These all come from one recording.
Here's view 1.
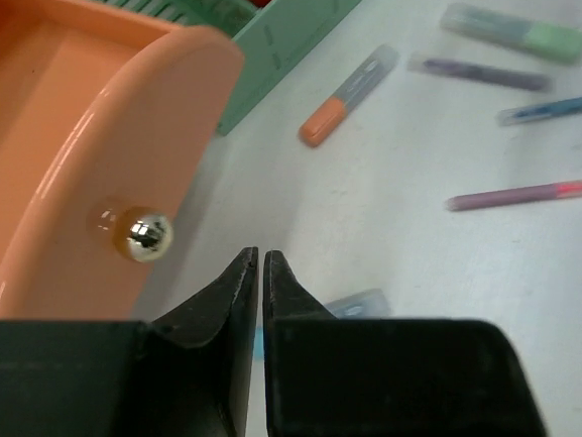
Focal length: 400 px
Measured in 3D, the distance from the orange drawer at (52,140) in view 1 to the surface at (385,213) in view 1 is 255 millimeters.
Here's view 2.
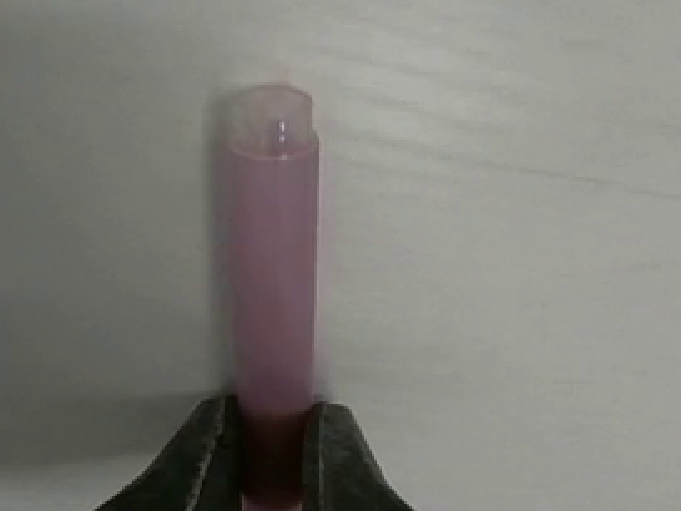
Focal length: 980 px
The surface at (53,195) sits 124 millimeters from the camera.
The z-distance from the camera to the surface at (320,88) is 125 millimeters.
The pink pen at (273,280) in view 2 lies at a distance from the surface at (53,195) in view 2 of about 30 millimeters.
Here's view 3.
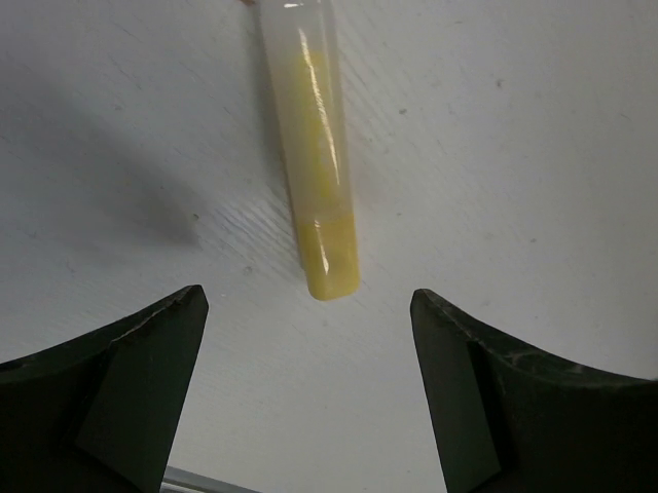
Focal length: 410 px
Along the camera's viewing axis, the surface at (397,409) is 266 millimeters out.
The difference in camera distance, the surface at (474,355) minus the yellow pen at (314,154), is -54 millimeters.
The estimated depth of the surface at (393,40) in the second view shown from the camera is 124 millimeters.
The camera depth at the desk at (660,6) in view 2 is 130 millimeters.
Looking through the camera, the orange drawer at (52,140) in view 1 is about 196 millimeters away.
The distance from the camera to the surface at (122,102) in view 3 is 129 millimeters.
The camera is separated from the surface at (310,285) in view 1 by 341 millimeters.
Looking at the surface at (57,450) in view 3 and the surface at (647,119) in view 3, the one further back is the surface at (647,119) in view 3.
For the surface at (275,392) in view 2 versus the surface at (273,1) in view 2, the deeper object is the surface at (275,392) in view 2.
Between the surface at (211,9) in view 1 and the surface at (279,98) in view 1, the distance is 108 millimeters.
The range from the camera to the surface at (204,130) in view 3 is 140 millimeters.
